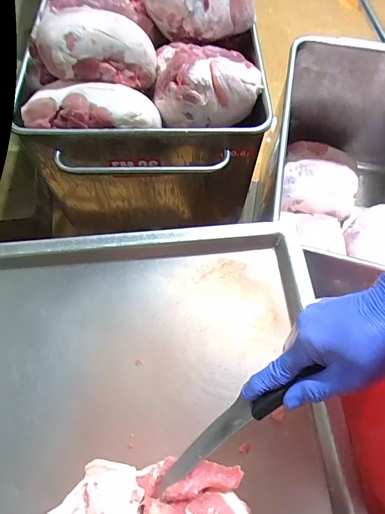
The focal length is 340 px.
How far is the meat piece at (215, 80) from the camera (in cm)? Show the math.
Opposite edges: (155, 87), (263, 87)
Real size ≈ 29.0 cm
Size in pixels = 263 − 155 = 108 px
Distance from the camera = focal length × real size / size in pixels = 340 × 29.0 / 108 = 91.3 cm
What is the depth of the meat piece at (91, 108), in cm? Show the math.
Opposite edges: (21, 109), (157, 109)
Real size ≈ 33.5 cm
Size in pixels = 157 − 21 = 136 px
Distance from the camera = focal length × real size / size in pixels = 340 × 33.5 / 136 = 83.8 cm
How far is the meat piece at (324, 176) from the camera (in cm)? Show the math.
Opposite edges: (283, 173), (358, 186)
Real size ≈ 27.9 cm
Size in pixels = √((358 − 283)² + (186 − 173)²) = 76 px
Distance from the camera = focal length × real size / size in pixels = 340 × 27.9 / 76 = 124.8 cm
